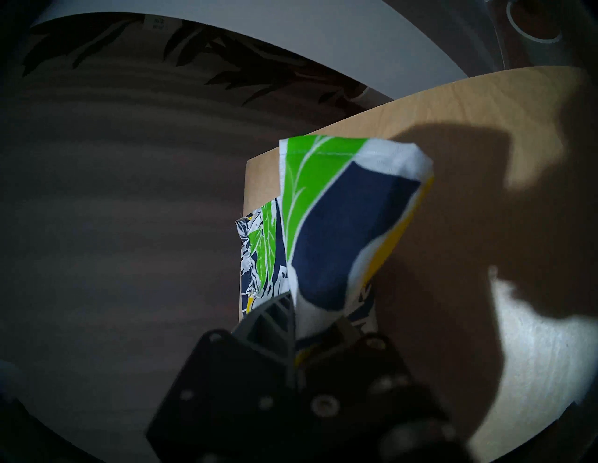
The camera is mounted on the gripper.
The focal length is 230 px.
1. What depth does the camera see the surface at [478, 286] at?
12.6 centimetres
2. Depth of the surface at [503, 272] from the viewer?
11.4 centimetres
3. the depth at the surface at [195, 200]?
92.8 centimetres
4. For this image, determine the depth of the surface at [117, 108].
74.8 centimetres
